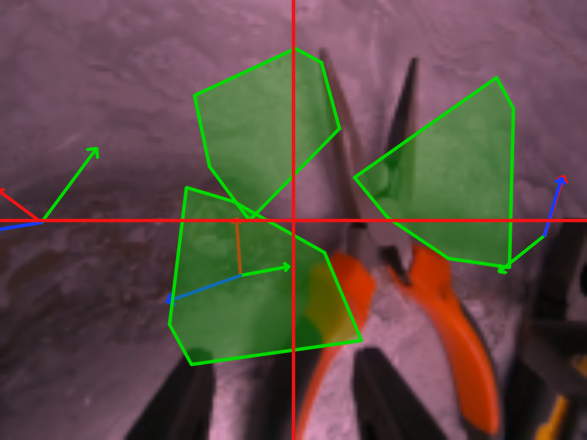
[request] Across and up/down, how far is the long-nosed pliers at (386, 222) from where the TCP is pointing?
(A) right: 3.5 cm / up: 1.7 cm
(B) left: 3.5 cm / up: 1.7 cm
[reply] A
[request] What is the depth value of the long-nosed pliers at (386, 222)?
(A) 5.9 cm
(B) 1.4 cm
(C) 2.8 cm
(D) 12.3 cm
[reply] D
